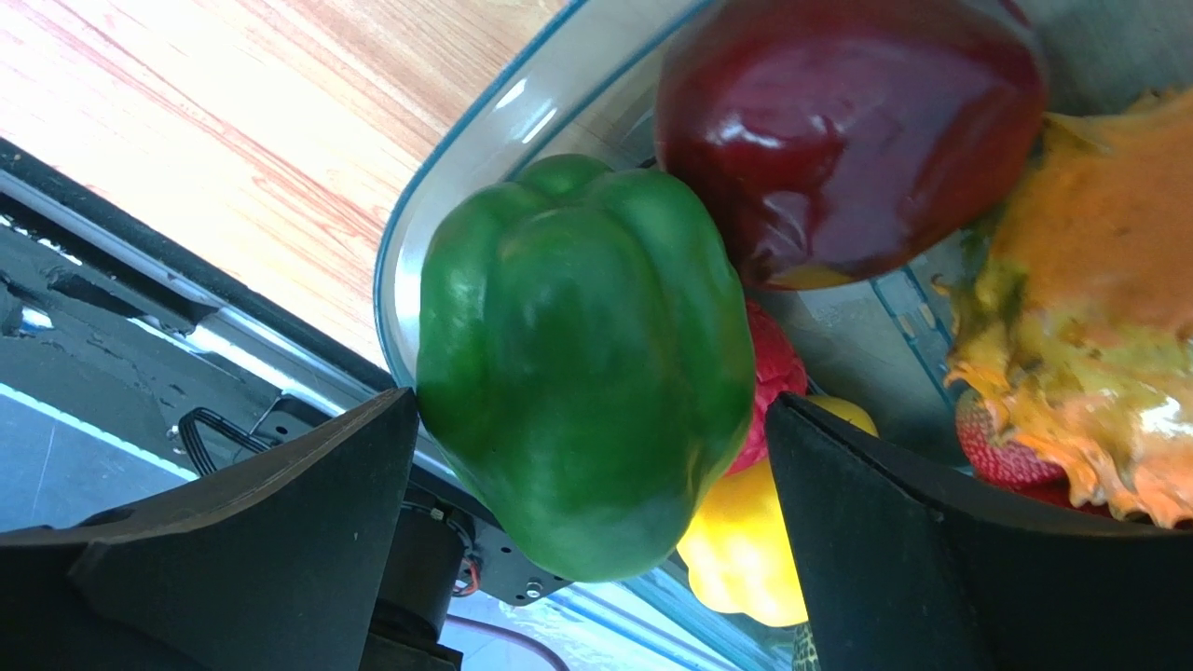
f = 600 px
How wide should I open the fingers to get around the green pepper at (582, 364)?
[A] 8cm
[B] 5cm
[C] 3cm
A
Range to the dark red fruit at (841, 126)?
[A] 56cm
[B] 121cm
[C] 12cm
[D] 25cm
C
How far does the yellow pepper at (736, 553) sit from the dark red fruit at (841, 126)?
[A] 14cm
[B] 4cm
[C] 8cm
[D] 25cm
A
